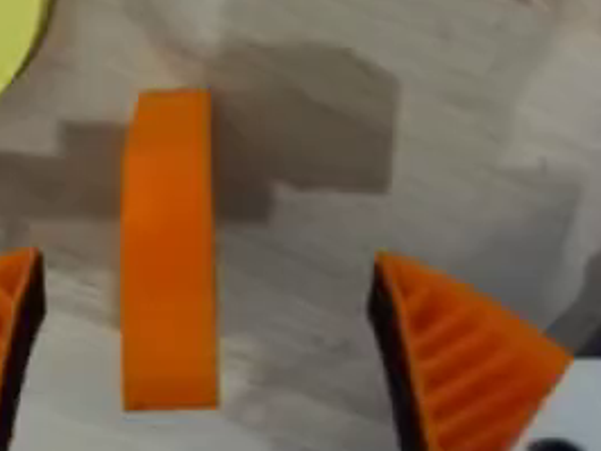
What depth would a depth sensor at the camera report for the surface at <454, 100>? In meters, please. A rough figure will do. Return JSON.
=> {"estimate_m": 0.24}
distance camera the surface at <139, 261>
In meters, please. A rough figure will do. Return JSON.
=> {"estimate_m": 0.17}
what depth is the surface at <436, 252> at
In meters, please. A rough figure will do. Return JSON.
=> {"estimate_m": 0.26}
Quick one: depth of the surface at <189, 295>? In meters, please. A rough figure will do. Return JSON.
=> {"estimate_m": 0.17}
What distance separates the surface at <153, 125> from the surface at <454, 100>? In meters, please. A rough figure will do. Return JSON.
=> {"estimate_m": 0.09}
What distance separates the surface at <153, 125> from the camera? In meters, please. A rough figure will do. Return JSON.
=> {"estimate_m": 0.20}
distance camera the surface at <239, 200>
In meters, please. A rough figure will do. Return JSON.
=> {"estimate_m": 0.24}
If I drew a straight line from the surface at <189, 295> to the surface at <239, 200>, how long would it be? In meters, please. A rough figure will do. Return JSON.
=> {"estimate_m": 0.08}
